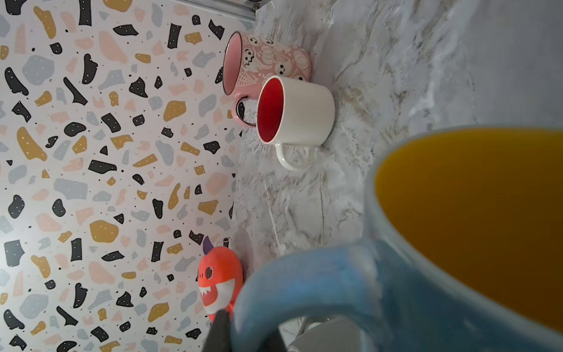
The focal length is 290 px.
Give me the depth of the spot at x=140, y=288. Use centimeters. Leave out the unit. 72.4
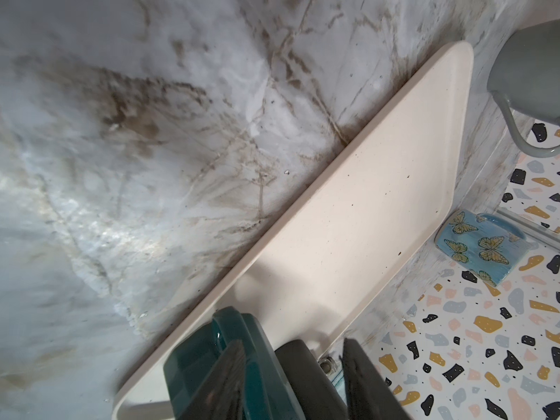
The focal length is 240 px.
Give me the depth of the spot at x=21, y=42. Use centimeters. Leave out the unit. 7.9
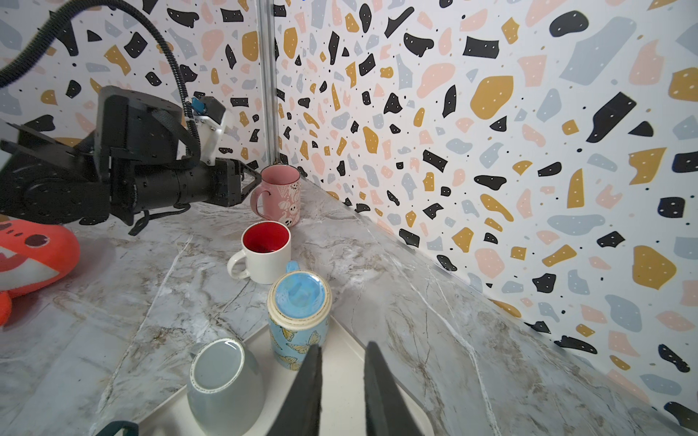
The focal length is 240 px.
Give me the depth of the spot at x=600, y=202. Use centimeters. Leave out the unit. 36.1
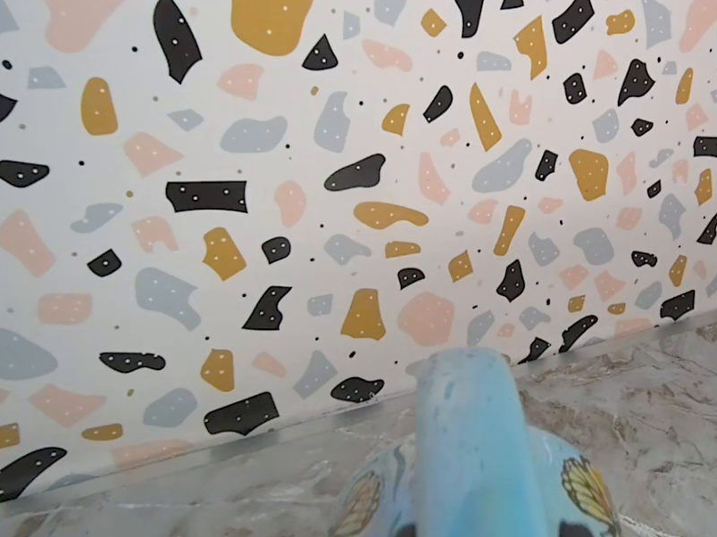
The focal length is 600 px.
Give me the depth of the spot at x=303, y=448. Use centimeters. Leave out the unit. 53.5
